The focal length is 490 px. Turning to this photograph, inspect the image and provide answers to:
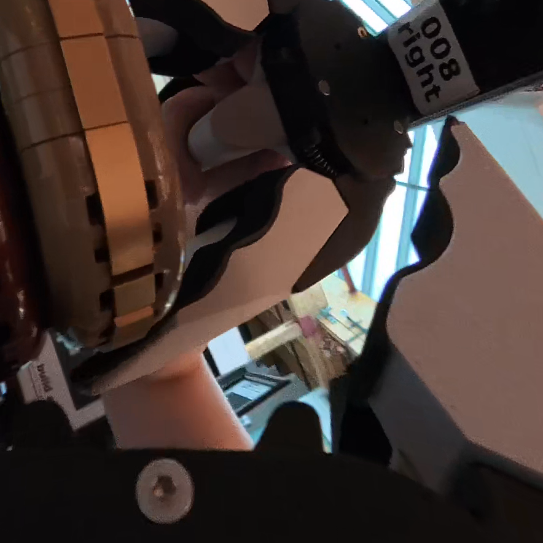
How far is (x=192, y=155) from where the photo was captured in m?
0.194

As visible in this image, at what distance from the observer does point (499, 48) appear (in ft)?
0.533

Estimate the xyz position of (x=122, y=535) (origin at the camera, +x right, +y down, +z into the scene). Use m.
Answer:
(-0.015, 0.024, 0.053)

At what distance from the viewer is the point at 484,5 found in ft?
0.520

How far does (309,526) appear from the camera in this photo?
2.24 inches

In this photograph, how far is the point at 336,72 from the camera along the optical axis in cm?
17.5

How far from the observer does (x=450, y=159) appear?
112mm

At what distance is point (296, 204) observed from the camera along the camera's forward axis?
159mm

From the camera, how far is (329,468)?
0.061m

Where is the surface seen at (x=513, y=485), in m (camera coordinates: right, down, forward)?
(0.025, 0.021, 0.068)

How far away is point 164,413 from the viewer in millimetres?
384
